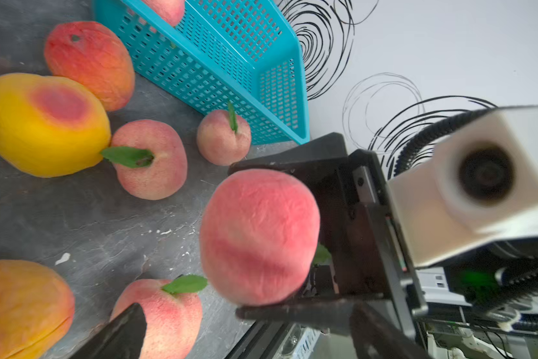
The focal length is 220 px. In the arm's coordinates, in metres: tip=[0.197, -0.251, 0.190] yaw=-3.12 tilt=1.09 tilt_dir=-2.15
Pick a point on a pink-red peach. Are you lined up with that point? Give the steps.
Pink-red peach: at (260, 220)
Where the gripper would land if lowered vertically: (122, 294)
Gap right in the image ≈ 0.003 m
Gap up in the image ≈ 0.037 m
Image right, in the arm's axes = (cos(yaw), sin(yaw)) = (cos(-3.12), sin(-3.12)) = (-1.000, -0.022)
Image up, in the arm's axes = (-sin(yaw), cos(yaw)) = (0.022, -1.000)
Move = gap right × image right + gap up × image up = 0.003 × (-1.000, -0.022) + 0.037 × (0.022, -1.000) = (-0.002, -0.037) m
Target = tip + move = (0.197, -0.251) + (-0.002, -0.037) = (0.195, -0.288) m
Length of the move = √((-0.002)² + (-0.037)²) = 0.037 m
Lined up (within 0.02 m)? 0.037 ≥ 0.02, so no
